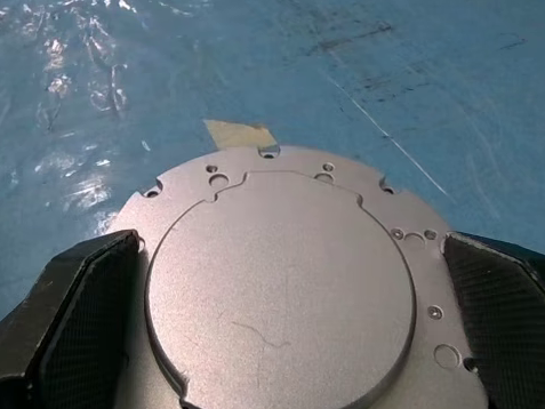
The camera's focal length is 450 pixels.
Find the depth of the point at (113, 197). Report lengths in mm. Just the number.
177
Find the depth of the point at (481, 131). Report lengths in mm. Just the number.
201
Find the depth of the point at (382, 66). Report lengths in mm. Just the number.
236
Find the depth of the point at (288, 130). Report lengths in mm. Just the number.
205
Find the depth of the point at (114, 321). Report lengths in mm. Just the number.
80
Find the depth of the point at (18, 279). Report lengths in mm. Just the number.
152
